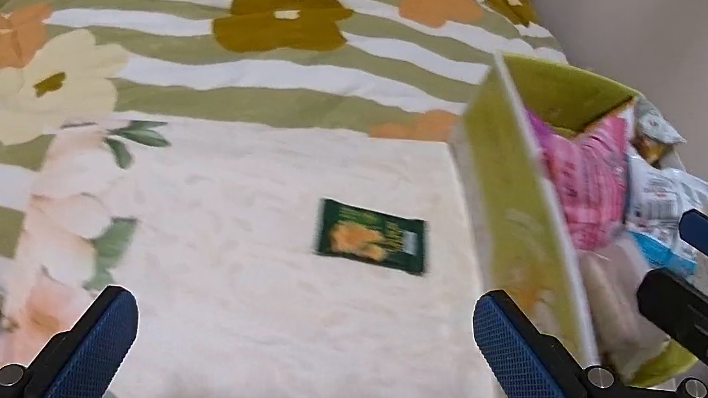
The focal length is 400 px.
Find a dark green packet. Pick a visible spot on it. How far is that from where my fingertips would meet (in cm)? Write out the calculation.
Where the fingertips would meet: pixel (306, 283), depth ≈ 13.1 cm
Dark green packet: pixel (367, 236), depth ≈ 34.4 cm
Forward = object depth - fingertip depth = 34.4 - 13.1 = 21.3 cm
Right of the fingertips ≈ 5.2 cm
Down from the fingertips ≈ 1.5 cm
Total distance = √(forward² + right² + down²) = √(21.3² + 5.2² + 1.5²) = 22.0 cm
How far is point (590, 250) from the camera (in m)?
0.243
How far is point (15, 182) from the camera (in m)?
0.510
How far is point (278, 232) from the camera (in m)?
0.339
